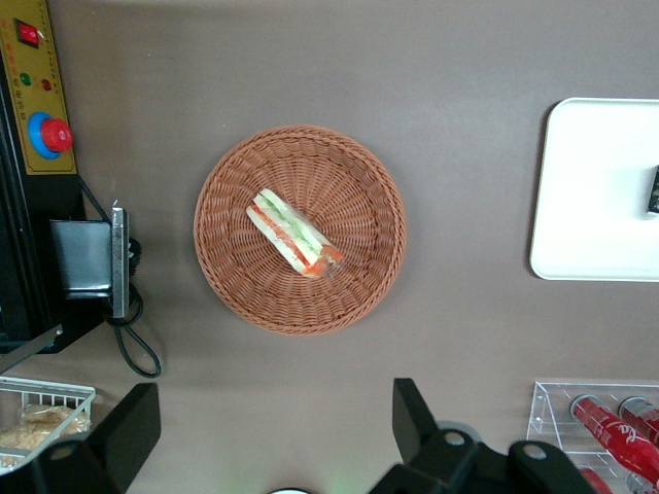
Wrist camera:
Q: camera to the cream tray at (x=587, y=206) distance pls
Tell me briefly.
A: The camera is separated from the cream tray at (x=587, y=206) by 59.2 cm.
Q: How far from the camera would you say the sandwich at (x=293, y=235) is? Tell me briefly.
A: The sandwich at (x=293, y=235) appears at a camera distance of 50.3 cm.
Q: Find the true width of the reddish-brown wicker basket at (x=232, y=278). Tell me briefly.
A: In reality, the reddish-brown wicker basket at (x=232, y=278) is 29.2 cm wide.
